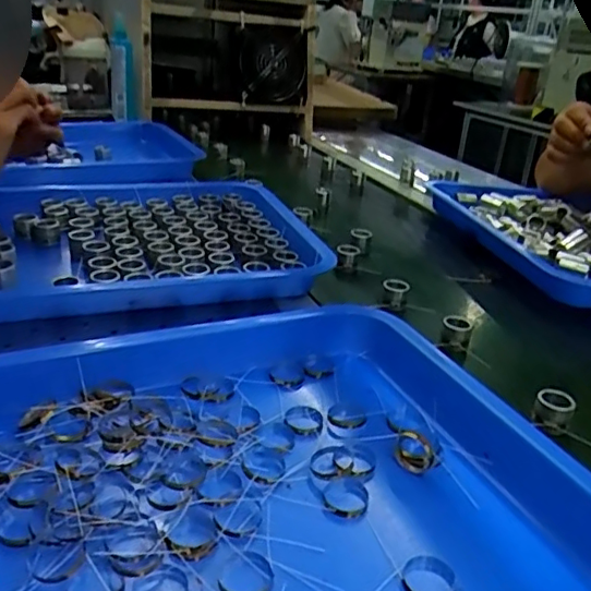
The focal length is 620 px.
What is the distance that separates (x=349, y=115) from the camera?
144.4 cm

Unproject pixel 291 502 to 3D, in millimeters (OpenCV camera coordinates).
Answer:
(-2, 113, 341)

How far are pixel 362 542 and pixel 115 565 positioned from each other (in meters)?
0.122

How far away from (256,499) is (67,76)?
1.226 m

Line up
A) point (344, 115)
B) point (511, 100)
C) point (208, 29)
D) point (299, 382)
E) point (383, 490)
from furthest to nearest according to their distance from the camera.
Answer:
1. point (511, 100)
2. point (208, 29)
3. point (344, 115)
4. point (299, 382)
5. point (383, 490)

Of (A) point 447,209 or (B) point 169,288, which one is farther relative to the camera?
(A) point 447,209

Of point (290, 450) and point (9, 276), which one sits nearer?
point (290, 450)

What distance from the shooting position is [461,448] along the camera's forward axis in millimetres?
392

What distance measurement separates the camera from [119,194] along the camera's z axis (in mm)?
734

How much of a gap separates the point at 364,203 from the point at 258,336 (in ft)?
1.753

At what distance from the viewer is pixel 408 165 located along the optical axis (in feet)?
3.241

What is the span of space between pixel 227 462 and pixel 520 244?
485 millimetres

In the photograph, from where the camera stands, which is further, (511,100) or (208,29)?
(511,100)

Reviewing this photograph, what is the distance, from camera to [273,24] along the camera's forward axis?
1190 mm

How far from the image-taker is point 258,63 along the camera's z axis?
3.882 feet

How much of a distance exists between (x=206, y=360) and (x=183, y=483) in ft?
0.364

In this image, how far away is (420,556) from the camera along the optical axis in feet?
1.023

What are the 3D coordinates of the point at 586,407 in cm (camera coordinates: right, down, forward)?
(21.5, 8.3, 46.1)

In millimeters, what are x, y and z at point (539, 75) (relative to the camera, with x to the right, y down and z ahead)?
(1005, -906, 2577)

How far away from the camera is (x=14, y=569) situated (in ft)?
0.952

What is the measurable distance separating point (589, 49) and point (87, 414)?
253.0 cm

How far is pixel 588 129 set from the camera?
721 millimetres

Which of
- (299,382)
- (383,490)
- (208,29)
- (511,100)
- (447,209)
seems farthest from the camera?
(511,100)
